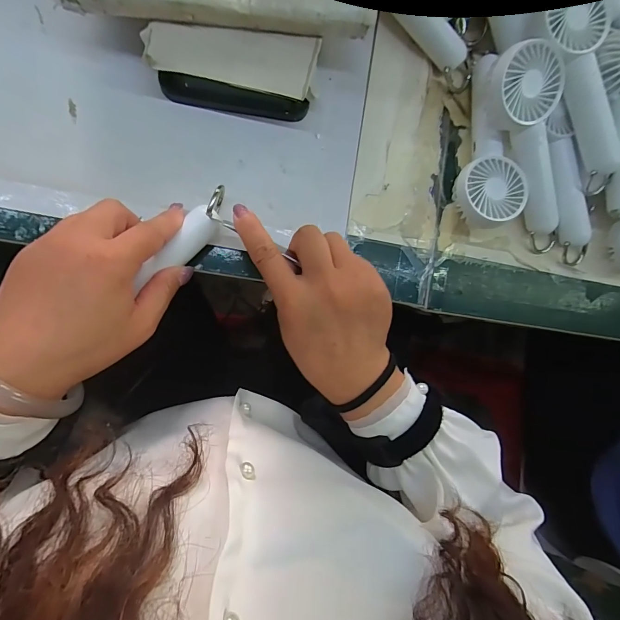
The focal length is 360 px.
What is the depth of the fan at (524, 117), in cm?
30.1
